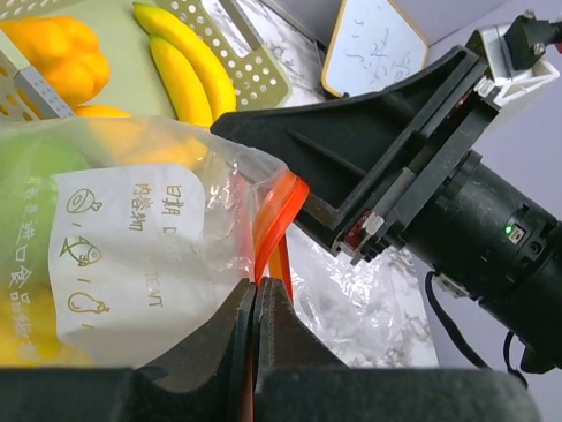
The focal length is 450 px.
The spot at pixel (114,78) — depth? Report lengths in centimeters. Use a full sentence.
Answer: Looking through the camera, the spot at pixel (114,78) is about 44.1 centimeters away.
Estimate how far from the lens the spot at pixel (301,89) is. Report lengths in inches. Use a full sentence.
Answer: The distance from the camera to the spot at pixel (301,89) is 29.5 inches.
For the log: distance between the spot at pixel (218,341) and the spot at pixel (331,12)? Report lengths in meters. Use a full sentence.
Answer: A straight line from the spot at pixel (218,341) to the spot at pixel (331,12) would be 0.855 meters long.
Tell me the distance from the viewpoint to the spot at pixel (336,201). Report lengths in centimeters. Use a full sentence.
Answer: The spot at pixel (336,201) is at a depth of 20.1 centimeters.
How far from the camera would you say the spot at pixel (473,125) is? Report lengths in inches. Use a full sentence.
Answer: In camera coordinates, the spot at pixel (473,125) has a depth of 7.7 inches.
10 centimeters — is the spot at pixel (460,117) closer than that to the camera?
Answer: No.
